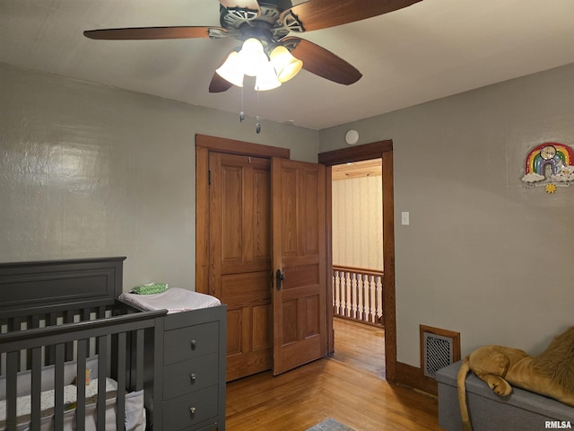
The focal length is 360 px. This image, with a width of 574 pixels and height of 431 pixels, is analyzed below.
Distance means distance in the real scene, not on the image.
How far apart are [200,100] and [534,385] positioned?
2928 millimetres

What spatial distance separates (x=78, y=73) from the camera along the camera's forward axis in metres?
2.34

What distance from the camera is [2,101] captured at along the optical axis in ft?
7.19

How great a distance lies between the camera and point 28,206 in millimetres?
2262

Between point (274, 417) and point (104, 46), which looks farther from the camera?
point (274, 417)

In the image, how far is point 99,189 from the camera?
2518 mm

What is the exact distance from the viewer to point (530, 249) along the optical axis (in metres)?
2.41

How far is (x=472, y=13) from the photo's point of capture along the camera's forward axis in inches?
66.9

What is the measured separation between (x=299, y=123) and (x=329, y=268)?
1546 millimetres

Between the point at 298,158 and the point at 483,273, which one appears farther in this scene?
the point at 298,158

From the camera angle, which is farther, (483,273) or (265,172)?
(265,172)

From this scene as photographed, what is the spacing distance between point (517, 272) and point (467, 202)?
1.93 feet

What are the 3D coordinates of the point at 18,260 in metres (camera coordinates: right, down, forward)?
(-1.65, 0.28, 2.22)

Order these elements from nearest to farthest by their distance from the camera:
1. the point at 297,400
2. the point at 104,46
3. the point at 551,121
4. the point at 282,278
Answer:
the point at 104,46 → the point at 551,121 → the point at 297,400 → the point at 282,278

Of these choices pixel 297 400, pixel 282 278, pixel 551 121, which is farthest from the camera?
pixel 282 278

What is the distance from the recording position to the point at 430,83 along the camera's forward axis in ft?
8.48

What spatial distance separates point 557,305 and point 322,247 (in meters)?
2.02

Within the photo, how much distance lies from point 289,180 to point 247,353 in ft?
5.41

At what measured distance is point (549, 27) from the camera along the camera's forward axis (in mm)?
1835

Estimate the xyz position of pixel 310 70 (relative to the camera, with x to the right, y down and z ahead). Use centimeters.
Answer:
(11, -68, 171)

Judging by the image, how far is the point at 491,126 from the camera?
2.61 meters

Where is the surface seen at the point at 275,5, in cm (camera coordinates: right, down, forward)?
(-4, -76, 131)

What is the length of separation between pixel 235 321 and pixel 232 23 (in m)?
2.53
